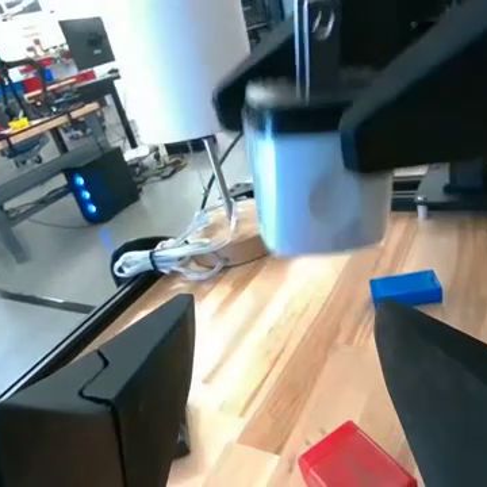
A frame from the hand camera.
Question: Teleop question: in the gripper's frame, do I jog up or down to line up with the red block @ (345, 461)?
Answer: down

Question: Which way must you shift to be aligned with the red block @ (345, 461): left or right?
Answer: right

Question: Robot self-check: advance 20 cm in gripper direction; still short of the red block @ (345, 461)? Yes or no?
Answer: no

